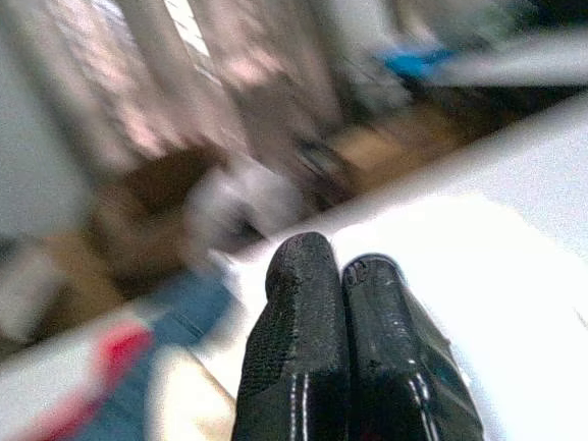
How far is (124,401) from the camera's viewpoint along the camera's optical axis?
337 millimetres

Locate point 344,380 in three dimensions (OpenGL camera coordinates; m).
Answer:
(0.007, -0.023, -0.061)

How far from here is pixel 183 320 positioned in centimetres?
36.8

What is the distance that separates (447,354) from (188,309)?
34.4cm

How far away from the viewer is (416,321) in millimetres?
67

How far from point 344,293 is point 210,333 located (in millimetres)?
276

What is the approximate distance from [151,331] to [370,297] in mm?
360

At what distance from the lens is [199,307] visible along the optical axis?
37.4 cm

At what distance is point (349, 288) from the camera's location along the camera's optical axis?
0.08m

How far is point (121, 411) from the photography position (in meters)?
0.33

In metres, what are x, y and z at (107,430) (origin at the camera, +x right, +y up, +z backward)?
(-0.143, -0.161, -0.320)

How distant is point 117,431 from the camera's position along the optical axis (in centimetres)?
31.1

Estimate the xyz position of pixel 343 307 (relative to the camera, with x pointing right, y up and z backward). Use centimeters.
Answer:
(0.9, -1.5, -7.4)

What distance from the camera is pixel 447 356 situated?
2.57 inches

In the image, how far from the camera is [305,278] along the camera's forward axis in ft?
0.25
